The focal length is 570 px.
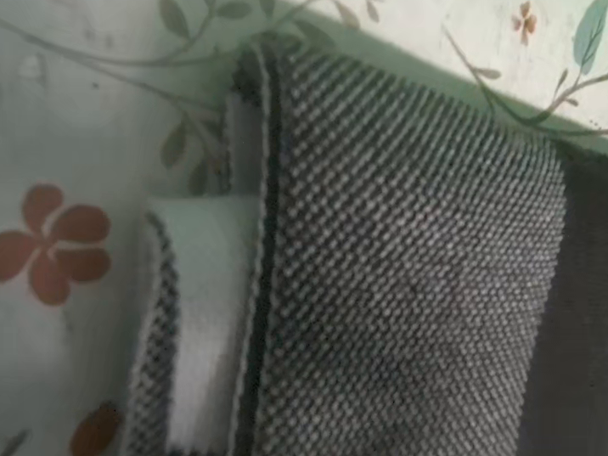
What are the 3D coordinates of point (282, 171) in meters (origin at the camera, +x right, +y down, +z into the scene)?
(-0.003, -0.008, 0.086)

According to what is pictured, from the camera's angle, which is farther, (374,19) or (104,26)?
(374,19)

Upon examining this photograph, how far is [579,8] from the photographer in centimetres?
17.2

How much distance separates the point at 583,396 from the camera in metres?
0.147

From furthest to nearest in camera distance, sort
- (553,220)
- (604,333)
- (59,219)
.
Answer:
1. (604,333)
2. (553,220)
3. (59,219)

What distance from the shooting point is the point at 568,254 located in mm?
128

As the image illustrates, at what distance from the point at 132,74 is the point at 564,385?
0.119 meters

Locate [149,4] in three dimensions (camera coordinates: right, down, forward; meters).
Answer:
(-0.024, -0.033, 0.094)

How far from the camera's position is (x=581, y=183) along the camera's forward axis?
130 millimetres

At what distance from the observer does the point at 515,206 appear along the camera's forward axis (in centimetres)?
11.3

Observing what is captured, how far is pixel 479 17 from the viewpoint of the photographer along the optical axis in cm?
14.4

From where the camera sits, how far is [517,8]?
153 millimetres

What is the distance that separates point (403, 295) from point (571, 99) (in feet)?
0.364

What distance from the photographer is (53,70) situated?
0.284ft

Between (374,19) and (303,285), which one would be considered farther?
(374,19)

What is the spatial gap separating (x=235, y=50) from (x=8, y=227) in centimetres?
4.6

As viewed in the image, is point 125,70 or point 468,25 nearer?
point 125,70

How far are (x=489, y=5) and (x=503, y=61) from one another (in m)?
0.014

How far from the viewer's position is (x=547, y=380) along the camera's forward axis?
0.133 meters

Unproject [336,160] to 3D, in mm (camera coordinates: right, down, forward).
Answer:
(5, -10, 90)

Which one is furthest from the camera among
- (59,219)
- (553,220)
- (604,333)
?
(604,333)

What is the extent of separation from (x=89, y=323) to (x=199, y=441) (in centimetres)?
2.5
